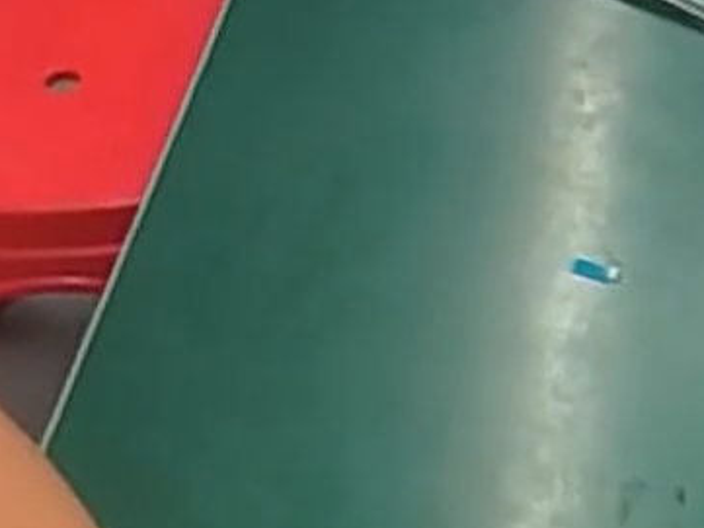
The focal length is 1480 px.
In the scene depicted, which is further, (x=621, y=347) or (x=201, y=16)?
(x=201, y=16)

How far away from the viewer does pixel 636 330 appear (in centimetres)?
51.5

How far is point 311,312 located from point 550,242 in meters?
0.094

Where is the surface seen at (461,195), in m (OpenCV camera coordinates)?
(0.041, -0.026, 0.559)

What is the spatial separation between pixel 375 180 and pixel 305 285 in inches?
2.46

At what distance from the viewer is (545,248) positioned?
539 millimetres

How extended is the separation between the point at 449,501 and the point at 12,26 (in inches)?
26.76

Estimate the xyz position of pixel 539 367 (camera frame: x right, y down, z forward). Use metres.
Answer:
(0.063, 0.035, 0.500)

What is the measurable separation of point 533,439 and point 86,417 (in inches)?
5.80

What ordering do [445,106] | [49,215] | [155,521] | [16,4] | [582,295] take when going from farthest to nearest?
[16,4]
[49,215]
[445,106]
[582,295]
[155,521]

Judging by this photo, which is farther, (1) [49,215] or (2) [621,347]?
(1) [49,215]

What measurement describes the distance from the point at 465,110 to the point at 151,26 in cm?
51.0

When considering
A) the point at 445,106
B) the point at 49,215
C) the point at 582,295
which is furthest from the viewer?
the point at 49,215

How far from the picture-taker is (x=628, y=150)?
572 mm

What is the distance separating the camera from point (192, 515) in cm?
47.2

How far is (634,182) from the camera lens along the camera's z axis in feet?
1.831

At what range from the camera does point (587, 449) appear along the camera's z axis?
478mm

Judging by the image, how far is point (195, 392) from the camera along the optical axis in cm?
50.0

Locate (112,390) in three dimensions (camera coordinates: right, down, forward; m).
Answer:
(-0.081, 0.042, 0.503)

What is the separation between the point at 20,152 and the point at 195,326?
516mm

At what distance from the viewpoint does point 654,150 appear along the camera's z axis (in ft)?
1.869

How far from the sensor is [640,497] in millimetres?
467

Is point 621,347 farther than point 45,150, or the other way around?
point 45,150
